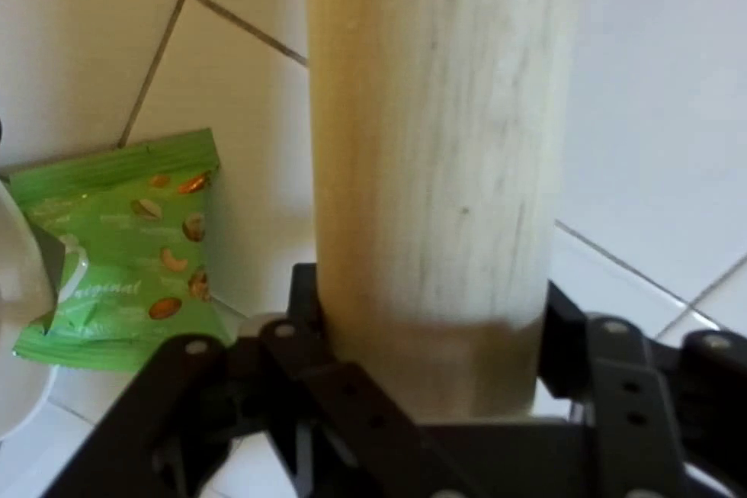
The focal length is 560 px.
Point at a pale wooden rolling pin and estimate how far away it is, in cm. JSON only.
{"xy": [440, 22], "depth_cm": 10.6}
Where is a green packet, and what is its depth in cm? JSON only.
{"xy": [115, 201], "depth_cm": 21.9}
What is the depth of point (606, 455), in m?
0.077
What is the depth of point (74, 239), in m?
0.216
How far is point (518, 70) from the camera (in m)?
0.110
